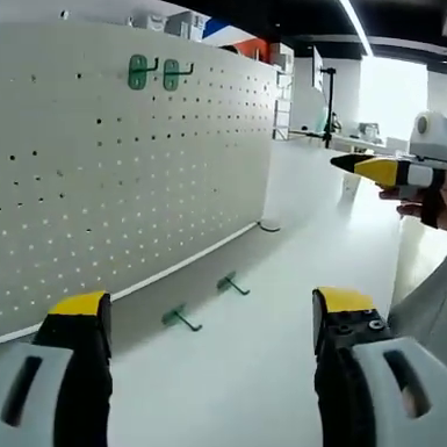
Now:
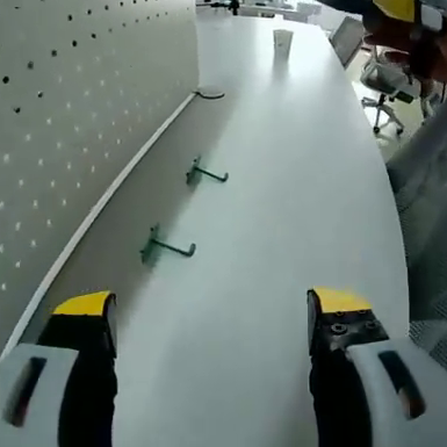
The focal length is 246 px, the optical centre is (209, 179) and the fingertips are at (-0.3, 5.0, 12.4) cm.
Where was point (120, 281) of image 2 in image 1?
[135, 330]
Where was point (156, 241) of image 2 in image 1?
[177, 314]
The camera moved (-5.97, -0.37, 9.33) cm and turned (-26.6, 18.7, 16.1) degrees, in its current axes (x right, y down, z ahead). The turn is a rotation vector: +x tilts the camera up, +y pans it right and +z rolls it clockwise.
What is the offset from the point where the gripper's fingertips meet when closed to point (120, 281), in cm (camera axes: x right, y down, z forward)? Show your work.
Match in image 1: (135, 330)
Lens distortion: too large to triangulate
Depth by eye ≈ 20.2 cm
Right of the camera ≈ -8.2 cm
Down from the camera ≈ 9.4 cm
Offset = (right, down, depth) − fingertips = (-8.2, 9.4, 20.2) − (-0.3, 5.0, 12.4) = (-7.9, 4.4, 7.8) cm
Would closing now pinch that exact spot? no
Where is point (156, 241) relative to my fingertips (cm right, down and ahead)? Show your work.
Match in image 1: (177, 314)
Lens distortion: too large to triangulate
Depth by eye ≈ 22.5 cm
Right of the camera ≈ -5.0 cm
Down from the camera ≈ 5.9 cm
Offset = (right, down, depth) − fingertips = (-5.0, 5.9, 22.5) − (-0.3, 5.0, 12.4) = (-4.7, 0.9, 10.1) cm
Would closing now pinch that exact spot? no
